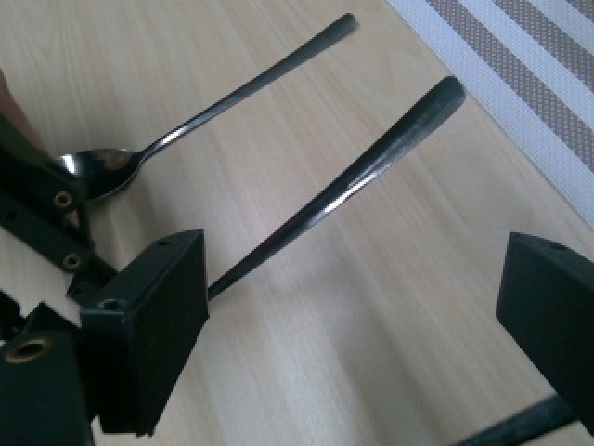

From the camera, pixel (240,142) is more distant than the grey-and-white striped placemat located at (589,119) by 2.0 in.
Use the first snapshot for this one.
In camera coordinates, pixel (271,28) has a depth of 8.8 in.
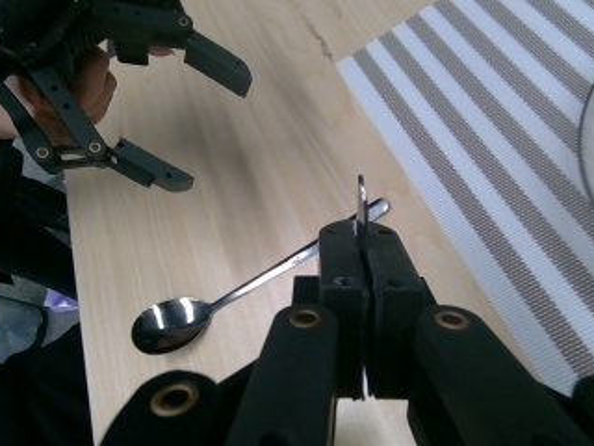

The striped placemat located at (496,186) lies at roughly 8.9 in from the camera.
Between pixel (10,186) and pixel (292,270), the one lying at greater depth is pixel (10,186).
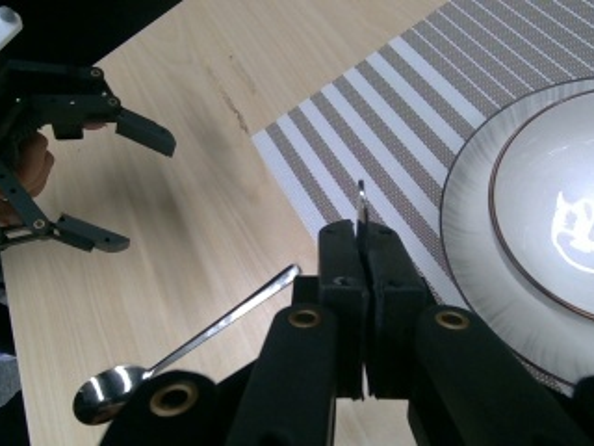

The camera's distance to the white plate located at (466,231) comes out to 9.5 in.
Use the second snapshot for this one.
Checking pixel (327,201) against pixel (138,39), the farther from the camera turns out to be pixel (327,201).
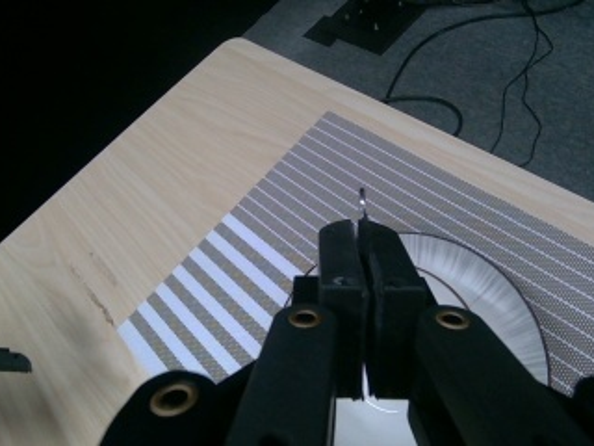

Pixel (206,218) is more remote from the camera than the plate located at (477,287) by 4.9 in.
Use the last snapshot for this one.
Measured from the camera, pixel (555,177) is 41.5 in away.
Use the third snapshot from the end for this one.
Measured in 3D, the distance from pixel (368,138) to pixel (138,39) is 5.9 in.
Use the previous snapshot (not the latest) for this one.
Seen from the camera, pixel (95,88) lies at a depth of 10.8 in.
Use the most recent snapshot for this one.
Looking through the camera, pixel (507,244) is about 12.2 in away.
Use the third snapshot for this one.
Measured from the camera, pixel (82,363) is 12.6 in away.
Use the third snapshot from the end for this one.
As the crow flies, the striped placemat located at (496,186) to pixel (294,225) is 5.0 in.
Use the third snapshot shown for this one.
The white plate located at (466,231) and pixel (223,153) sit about 8.2 in from each other.
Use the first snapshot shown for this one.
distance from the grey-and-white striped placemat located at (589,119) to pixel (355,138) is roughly 3.7 in
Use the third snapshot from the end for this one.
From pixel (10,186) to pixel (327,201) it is 13.8 in.
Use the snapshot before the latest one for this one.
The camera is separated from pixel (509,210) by 7.6 in.
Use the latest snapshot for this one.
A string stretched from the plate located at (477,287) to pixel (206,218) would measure 10.2 in.
